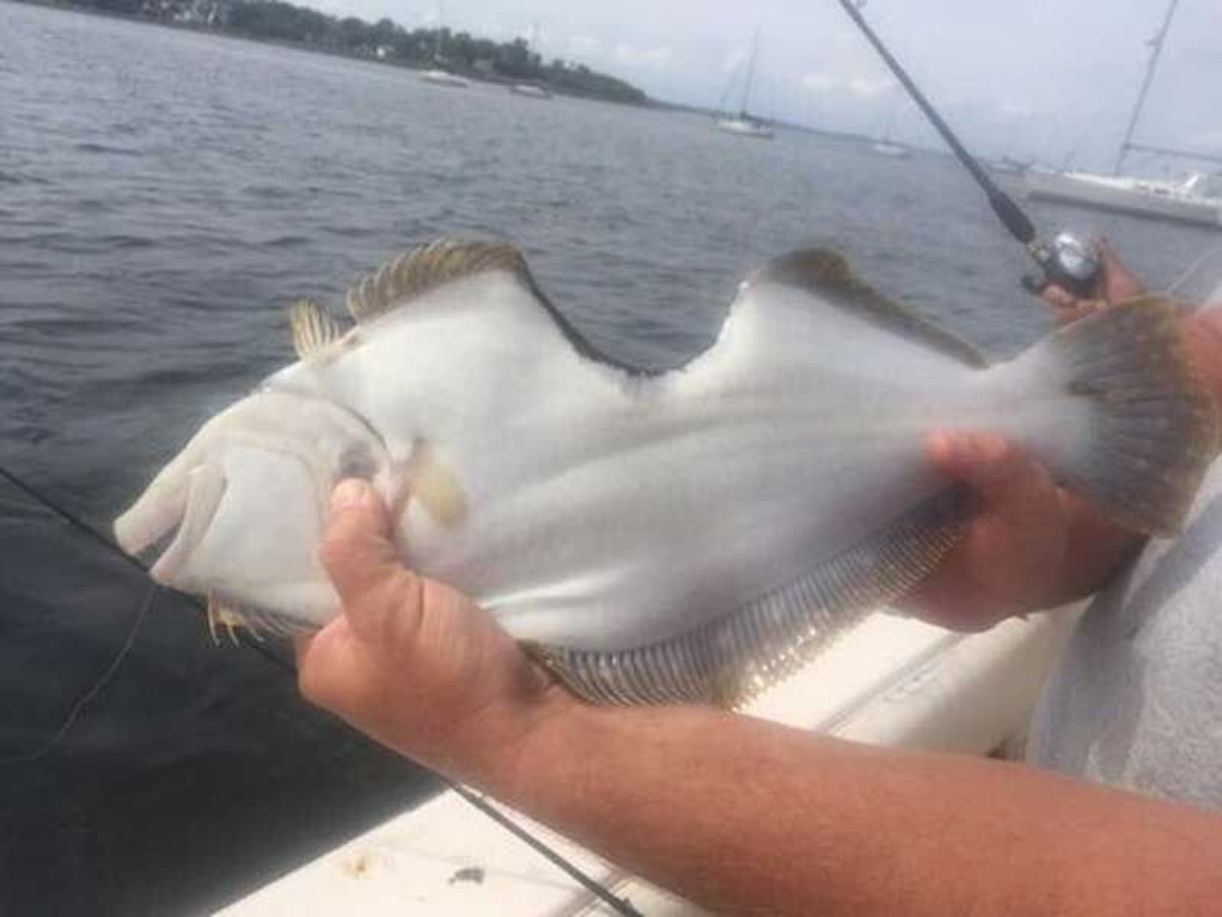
Can I get the width of the fishing reel?
Answer: ~0.08 m
If I'm looking through this camera, how far away is the fishing reel?
Answer: ~1.77 m
